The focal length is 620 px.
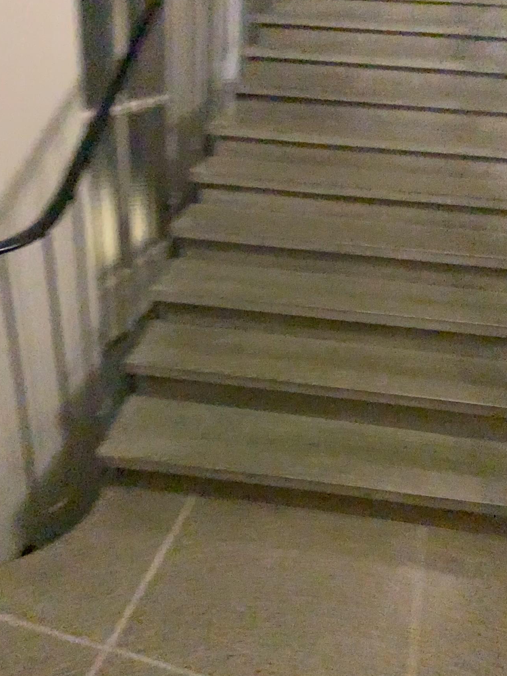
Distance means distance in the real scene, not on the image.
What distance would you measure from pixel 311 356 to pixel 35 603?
120 centimetres

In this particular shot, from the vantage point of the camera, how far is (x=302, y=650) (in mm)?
1559

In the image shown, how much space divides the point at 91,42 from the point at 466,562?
240 centimetres

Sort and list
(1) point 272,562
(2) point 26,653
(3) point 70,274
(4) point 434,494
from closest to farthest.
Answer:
(2) point 26,653 < (1) point 272,562 < (4) point 434,494 < (3) point 70,274

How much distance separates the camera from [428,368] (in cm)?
228

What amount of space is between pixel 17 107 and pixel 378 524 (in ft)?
5.68

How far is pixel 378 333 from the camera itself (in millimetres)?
2416

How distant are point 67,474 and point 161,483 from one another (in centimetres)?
81

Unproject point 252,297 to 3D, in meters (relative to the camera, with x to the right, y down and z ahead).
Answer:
(0.00, -0.16, 2.46)

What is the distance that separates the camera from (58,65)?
6.99ft

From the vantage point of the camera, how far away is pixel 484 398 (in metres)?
2.20

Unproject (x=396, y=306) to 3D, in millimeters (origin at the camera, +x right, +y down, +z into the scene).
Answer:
(546, -119, 2393)

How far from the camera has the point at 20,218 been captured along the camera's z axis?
2062 mm

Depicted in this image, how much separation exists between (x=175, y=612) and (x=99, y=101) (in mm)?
1996

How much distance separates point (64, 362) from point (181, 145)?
69.1 inches

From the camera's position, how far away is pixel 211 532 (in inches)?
75.0

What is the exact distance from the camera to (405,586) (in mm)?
1765

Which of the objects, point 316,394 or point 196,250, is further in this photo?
point 196,250

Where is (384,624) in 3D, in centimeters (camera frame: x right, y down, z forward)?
(34, 75, 164)

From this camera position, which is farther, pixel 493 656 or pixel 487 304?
pixel 487 304

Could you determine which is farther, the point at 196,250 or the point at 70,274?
the point at 196,250

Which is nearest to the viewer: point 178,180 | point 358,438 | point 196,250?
point 358,438

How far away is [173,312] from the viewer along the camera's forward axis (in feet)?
8.10
